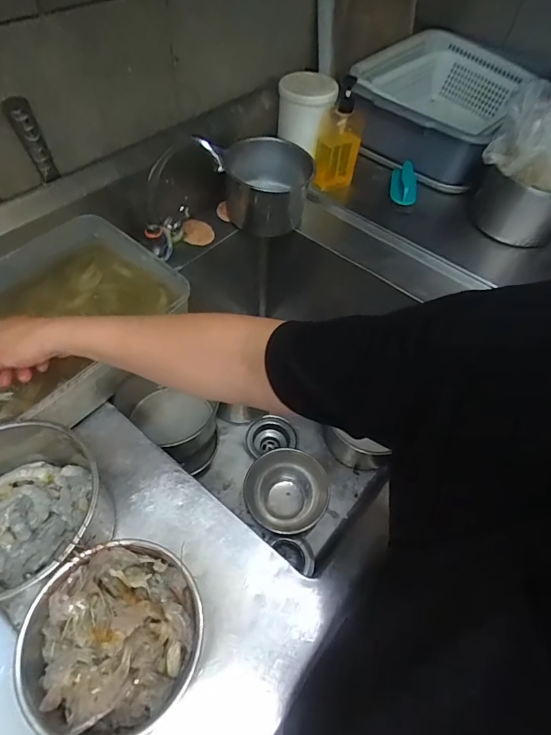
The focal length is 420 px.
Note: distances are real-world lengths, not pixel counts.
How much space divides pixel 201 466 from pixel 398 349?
591 mm

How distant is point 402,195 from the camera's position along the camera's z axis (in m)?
0.89

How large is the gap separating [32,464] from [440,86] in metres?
1.30

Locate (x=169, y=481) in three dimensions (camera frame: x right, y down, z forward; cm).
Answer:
(-13.9, 14.9, 55.7)

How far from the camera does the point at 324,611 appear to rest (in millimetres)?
481

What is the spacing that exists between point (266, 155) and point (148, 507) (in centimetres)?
70.1

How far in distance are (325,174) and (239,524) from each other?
75.6cm

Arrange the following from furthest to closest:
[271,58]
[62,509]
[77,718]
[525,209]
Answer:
[271,58]
[525,209]
[62,509]
[77,718]

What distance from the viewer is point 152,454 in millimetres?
580

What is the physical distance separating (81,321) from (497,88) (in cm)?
119.4

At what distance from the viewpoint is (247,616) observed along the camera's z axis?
48.1 cm

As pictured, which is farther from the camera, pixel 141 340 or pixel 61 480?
pixel 61 480

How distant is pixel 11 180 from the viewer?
61.3 centimetres

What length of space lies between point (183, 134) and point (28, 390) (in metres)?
0.55

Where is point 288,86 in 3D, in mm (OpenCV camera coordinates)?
(25, -553, 835)

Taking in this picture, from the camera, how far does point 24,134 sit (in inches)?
22.32

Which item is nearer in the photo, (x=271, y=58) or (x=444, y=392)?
(x=444, y=392)

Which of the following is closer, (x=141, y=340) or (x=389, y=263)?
(x=141, y=340)

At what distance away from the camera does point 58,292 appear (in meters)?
0.63

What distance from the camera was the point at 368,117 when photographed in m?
0.89

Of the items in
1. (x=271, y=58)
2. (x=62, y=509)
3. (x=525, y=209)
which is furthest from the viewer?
(x=271, y=58)

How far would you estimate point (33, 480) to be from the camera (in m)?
0.51

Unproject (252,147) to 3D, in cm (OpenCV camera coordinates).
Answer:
(-4.5, -43.7, 84.3)
